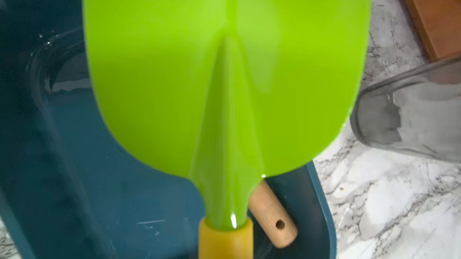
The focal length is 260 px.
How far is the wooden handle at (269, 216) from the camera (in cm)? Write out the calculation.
True size ≈ 2.1 cm
Edges: (259, 224), (283, 207)
Apparent size = √((283 − 259)² + (224 − 207)²) = 29 px
Depth = focal length × true size / apparent size = 260 × 2.1 / 29 = 18.8 cm
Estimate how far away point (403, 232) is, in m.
0.268
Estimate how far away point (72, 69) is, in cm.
18.1
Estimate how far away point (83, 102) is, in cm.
18.3
